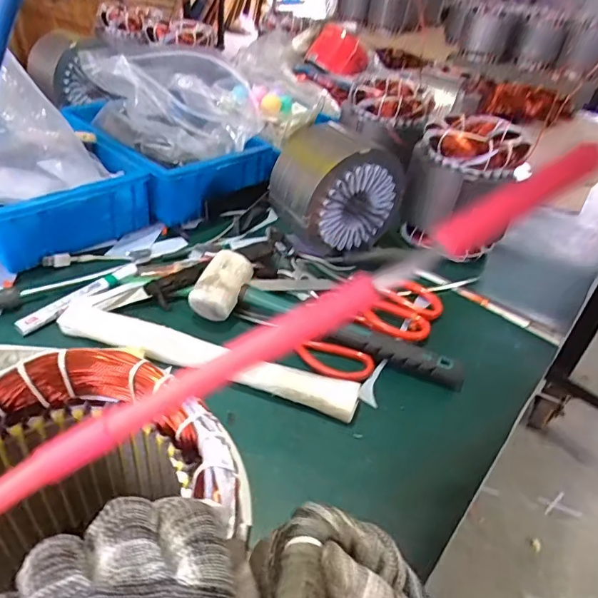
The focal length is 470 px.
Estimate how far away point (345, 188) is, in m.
0.557
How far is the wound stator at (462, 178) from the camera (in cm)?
64.8
